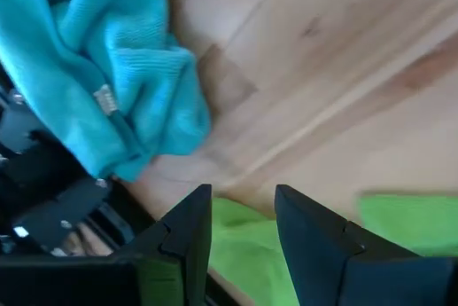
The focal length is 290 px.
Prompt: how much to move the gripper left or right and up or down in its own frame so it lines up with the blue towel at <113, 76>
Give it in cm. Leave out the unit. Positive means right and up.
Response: [-8.3, 3.5]

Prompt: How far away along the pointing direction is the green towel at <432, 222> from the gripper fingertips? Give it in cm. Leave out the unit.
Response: 5.8

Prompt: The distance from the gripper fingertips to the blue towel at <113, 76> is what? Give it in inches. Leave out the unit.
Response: 5.3

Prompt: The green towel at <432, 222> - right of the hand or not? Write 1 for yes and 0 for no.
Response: 1

